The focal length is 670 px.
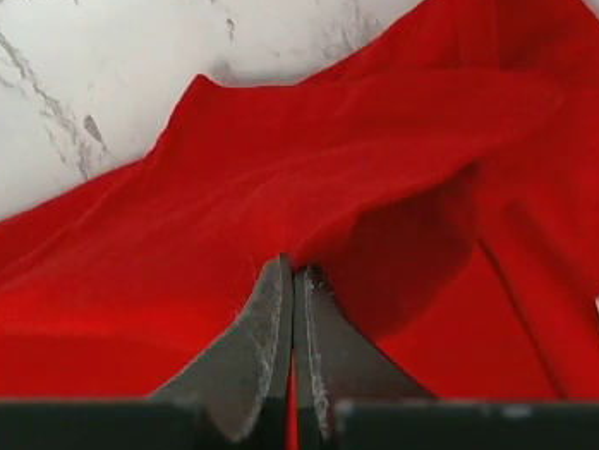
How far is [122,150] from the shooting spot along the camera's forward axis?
328 millimetres

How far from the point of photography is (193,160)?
291 mm

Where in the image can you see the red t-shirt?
(443,167)

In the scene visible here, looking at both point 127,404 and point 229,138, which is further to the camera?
point 229,138

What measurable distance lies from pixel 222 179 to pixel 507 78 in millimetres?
121

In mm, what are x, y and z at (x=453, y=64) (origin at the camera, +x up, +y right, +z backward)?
(58, 56, -239)

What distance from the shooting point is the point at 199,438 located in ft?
0.13

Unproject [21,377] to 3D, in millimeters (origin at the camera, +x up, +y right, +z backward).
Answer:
(-82, -151, -370)

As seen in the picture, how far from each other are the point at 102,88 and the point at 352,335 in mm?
259

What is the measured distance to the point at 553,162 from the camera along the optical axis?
236 mm

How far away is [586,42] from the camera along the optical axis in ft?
0.74

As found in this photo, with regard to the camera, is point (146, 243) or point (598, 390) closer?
point (598, 390)

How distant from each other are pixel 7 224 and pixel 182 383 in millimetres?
314

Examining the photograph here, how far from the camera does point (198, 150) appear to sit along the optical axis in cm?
28.9

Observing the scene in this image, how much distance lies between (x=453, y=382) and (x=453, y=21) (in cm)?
13.9

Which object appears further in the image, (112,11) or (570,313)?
(112,11)

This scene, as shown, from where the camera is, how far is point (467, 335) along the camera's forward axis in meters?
0.26

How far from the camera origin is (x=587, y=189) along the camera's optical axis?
0.24m
